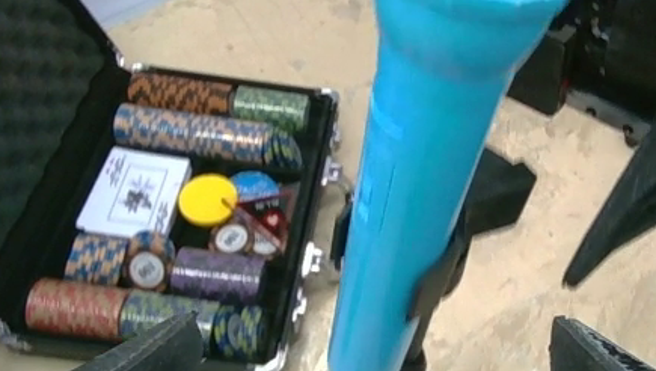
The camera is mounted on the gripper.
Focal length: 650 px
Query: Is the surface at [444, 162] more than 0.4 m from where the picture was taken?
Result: no
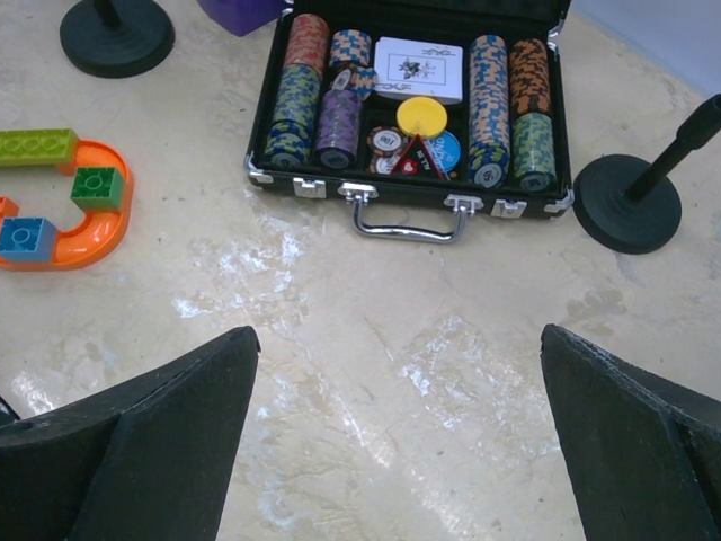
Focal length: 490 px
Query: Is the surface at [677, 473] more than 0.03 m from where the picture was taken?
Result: yes
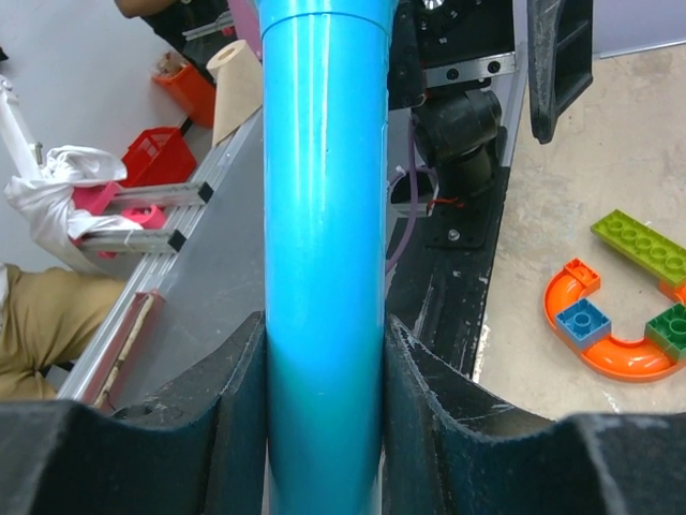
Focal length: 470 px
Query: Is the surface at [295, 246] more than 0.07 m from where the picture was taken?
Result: yes
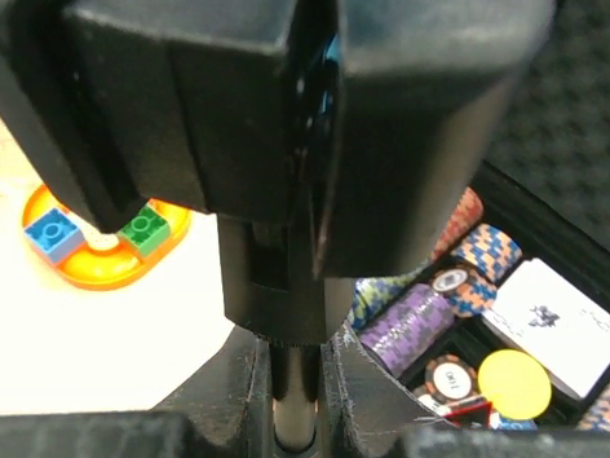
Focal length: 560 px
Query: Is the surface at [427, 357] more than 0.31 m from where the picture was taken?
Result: yes
